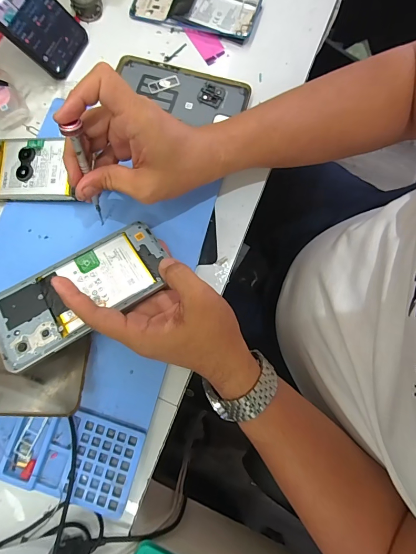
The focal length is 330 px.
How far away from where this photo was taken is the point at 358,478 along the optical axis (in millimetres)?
312

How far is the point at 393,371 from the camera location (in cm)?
26.1

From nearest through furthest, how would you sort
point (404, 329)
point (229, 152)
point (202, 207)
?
point (404, 329)
point (229, 152)
point (202, 207)

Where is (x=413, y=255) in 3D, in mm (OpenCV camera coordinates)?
(167, -20, 279)

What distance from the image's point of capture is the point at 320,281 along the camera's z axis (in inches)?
14.57

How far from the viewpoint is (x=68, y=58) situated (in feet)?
1.200

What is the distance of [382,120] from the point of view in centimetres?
31.8

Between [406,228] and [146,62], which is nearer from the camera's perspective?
[406,228]

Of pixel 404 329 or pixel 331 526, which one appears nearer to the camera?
pixel 404 329

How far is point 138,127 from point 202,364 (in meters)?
0.195

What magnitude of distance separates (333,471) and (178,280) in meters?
0.214

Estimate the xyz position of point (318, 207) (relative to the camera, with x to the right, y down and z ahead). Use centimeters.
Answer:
(18.3, -12.0, 54.8)

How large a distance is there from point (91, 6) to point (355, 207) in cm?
48.0

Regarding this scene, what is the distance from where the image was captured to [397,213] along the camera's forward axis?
1.082ft

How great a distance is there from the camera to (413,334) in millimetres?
247

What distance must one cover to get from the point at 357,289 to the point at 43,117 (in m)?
0.405

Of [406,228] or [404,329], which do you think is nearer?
[404,329]

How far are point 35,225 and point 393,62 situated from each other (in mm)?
400

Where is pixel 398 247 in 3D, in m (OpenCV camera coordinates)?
(0.172, -0.029, 0.307)

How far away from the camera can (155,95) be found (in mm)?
371

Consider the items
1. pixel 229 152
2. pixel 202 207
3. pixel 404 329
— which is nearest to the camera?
pixel 404 329

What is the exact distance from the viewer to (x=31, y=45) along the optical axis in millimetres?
337

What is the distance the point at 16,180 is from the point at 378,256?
0.383 meters
